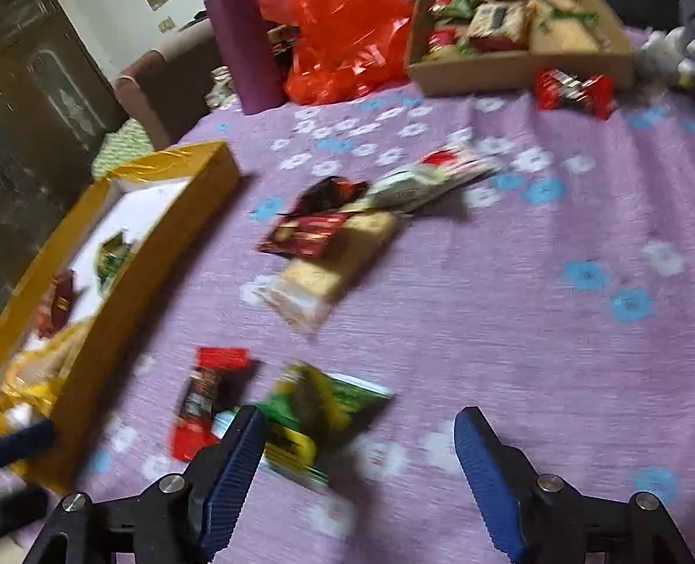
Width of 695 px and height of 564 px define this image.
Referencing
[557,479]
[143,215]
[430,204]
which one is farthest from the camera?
[143,215]

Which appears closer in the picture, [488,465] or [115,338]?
[488,465]

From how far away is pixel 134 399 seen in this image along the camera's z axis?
7.58 inches

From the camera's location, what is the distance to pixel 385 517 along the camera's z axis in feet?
0.377

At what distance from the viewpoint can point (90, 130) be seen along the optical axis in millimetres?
2353

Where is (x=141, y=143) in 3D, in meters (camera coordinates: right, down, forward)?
(-1.083, -0.757, 1.594)

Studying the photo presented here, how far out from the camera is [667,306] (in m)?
0.122

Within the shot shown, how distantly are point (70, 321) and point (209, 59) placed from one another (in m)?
1.378

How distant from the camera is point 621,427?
10.3 centimetres

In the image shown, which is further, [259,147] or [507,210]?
[259,147]

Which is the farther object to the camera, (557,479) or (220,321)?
(220,321)

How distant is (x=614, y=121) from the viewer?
20.4 cm

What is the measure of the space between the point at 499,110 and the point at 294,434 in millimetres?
277

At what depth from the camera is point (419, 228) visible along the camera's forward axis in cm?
20.2

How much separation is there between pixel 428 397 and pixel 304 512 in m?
0.071

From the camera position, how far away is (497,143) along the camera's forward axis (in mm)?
230

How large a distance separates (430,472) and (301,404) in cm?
5.6

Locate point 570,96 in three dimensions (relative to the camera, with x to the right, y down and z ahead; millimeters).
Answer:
(172, -152, 218)

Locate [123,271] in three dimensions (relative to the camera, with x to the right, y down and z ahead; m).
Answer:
(-0.152, -0.011, 0.213)

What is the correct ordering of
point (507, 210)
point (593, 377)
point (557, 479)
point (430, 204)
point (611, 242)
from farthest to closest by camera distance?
point (430, 204), point (507, 210), point (611, 242), point (593, 377), point (557, 479)

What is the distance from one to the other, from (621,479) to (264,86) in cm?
48.6

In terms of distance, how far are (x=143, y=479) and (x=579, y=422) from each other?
0.214 m

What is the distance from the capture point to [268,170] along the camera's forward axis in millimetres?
309
